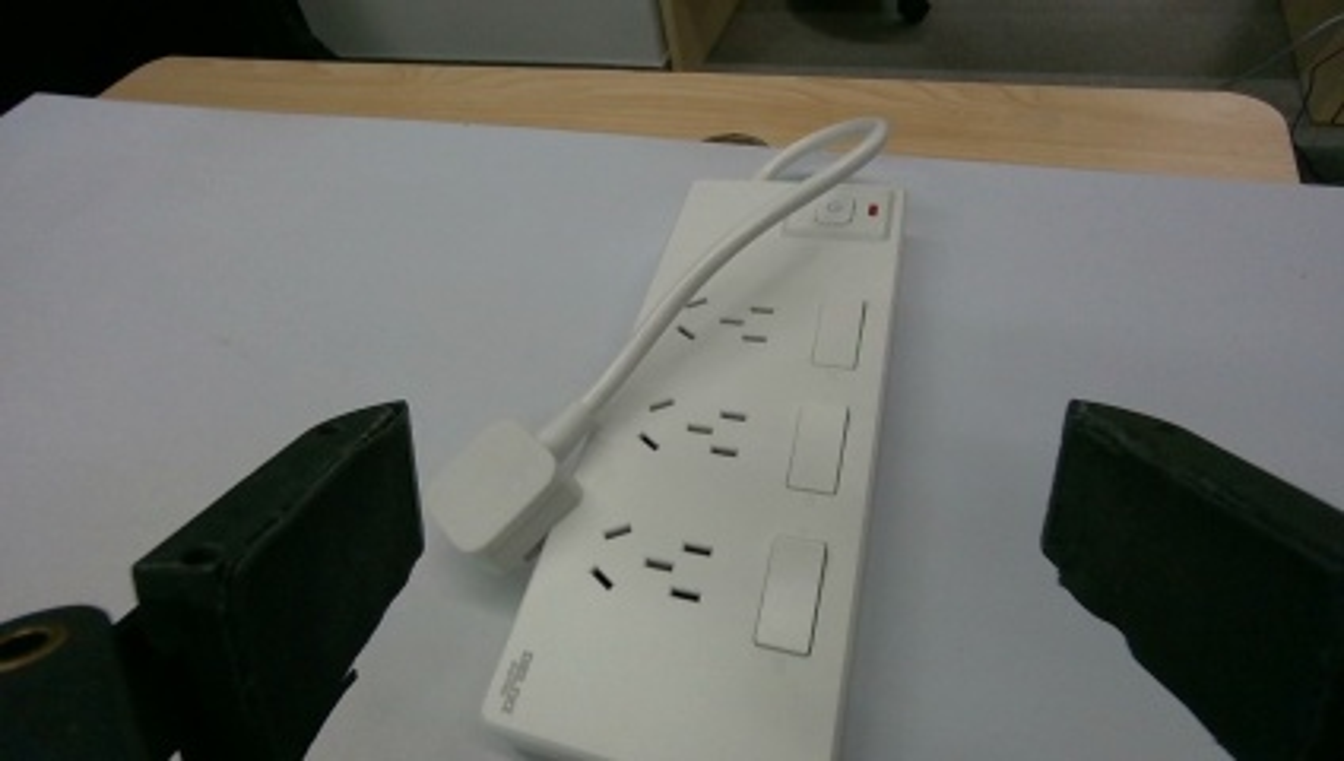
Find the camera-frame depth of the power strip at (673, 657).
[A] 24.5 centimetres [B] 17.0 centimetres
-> [B] 17.0 centimetres
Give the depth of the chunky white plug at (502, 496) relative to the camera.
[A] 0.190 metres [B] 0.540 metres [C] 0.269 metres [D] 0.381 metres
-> [A] 0.190 metres
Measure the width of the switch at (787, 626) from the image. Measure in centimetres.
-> 1.3 centimetres
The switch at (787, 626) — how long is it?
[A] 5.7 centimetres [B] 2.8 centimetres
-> [B] 2.8 centimetres
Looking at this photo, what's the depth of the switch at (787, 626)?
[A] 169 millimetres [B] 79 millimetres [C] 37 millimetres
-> [A] 169 millimetres
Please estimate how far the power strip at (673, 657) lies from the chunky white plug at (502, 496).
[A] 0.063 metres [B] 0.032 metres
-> [A] 0.063 metres
